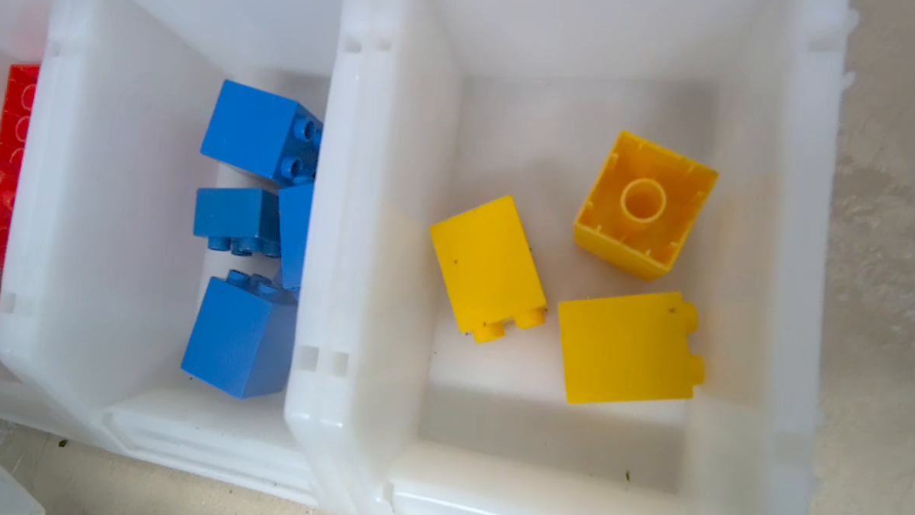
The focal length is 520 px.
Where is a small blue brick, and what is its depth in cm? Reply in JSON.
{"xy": [262, 138], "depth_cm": 21.6}
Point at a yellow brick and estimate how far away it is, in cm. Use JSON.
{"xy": [626, 356], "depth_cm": 16.9}
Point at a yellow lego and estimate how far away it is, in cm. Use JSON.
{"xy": [652, 188], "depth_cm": 16.5}
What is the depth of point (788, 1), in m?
0.13
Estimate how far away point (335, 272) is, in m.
0.15
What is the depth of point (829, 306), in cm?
18.3
